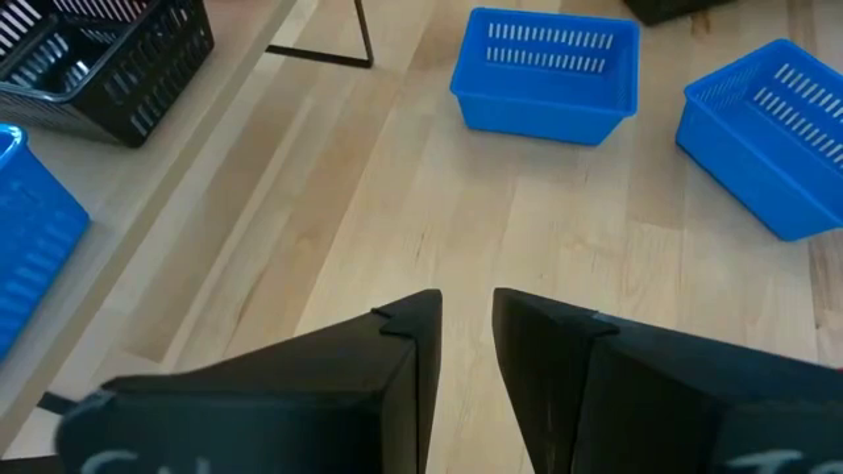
Of the two upright gridlines in a rule-of-thirds overlay, which one, right or left, is more distant from the blue basket at [759, 133]? Left.
If I flick the blue basket at [759, 133] sideways toward whichever left-or-right border of the image is closest, does it go left or right? Right.
With sorted(objs, key=lambda o: o.x), would the black basket at [103, 57] appear after or before a detection at the image's centre column? Before.
